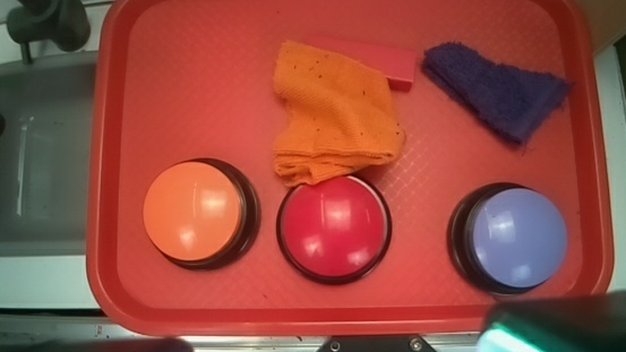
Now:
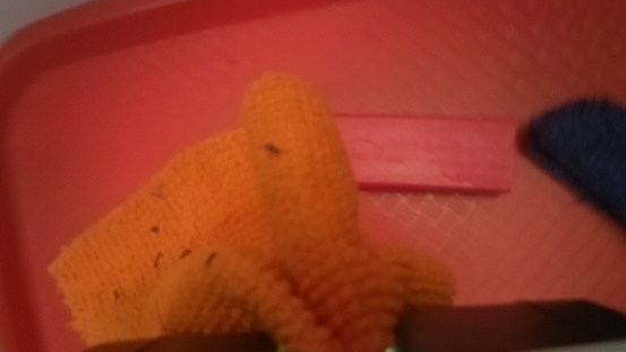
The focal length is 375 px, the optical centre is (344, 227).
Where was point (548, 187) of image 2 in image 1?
[435, 90]
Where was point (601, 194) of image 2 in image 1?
[459, 90]
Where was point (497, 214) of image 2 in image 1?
[408, 101]
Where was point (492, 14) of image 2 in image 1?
[414, 6]
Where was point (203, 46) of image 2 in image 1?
[262, 2]
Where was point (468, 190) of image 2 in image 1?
[392, 81]
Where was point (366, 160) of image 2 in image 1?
[342, 59]
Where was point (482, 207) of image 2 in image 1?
[400, 97]
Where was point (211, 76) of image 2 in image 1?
[264, 17]
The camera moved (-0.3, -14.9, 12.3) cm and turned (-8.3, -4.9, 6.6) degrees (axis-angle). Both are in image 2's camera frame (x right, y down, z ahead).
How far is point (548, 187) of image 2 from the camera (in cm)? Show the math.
Match in image 1: (435, 90)
Lens distortion: small
Corrected for the turn = (435, 90) rotated by (8.3, 4.9, -6.6) degrees = (456, 7)
Disparity in y = 7 - 187 = -180 px
Pixels from centre = 7 - 227 = -220 px
Depth = (focal length · move down - pixels from centre · move ahead) / disparity = (375 · (-14.9) - (-220) · 12.3) / (-180) = (-5587.5 - (-2706)) / (-180) = -2881.5 / (-180) = 16.0 cm
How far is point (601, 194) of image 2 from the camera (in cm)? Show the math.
Match in image 1: (459, 90)
Lens distortion: too large to triangulate
Depth by eye ≈ 14.7 cm
